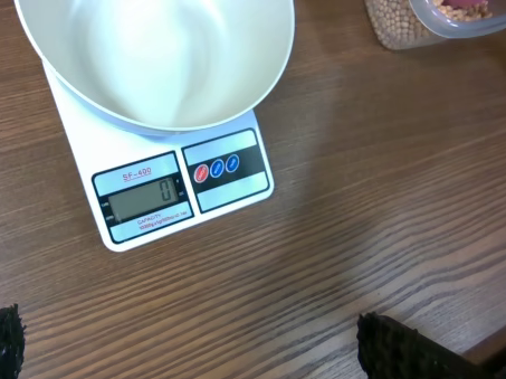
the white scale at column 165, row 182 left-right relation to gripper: left
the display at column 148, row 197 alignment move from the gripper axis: left: 4 centimetres, then down: 5 centimetres
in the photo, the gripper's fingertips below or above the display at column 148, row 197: below
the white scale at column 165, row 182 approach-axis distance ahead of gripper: 19 centimetres
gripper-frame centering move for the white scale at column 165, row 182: left: 3 centimetres, then down: 4 centimetres
